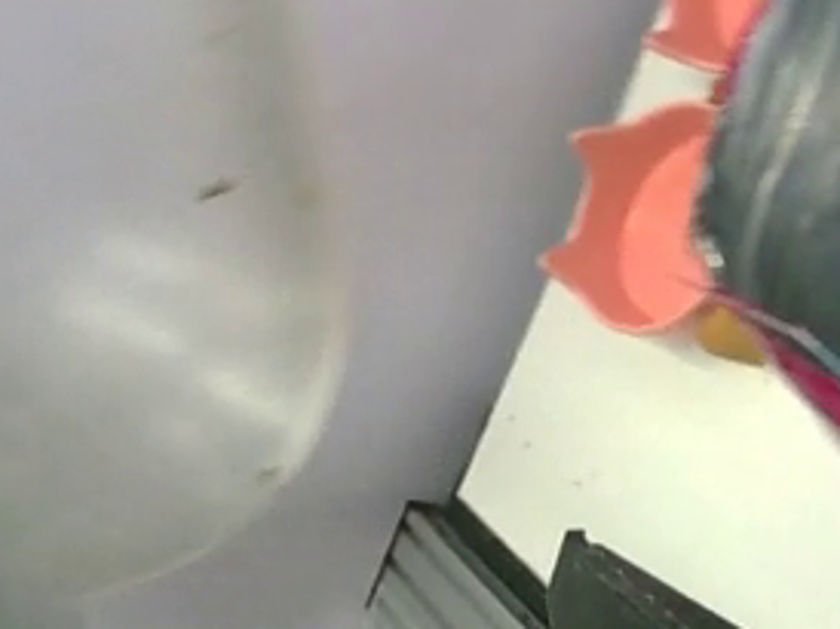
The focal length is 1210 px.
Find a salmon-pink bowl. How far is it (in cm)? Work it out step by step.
Pixel: (626, 262)
Opposite edges: (625, 329), (629, 124)
Size in pixels = sqrt((629 - 625)**2 + (329 - 124)**2) = 205 px
Real size ~ 11.6 cm
Depth = focal length * real size / size in pixels = 1210 * 11.6 / 205 = 68.5 cm
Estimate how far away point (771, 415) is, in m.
0.617
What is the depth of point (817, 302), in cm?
26.3
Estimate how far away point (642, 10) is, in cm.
79.6
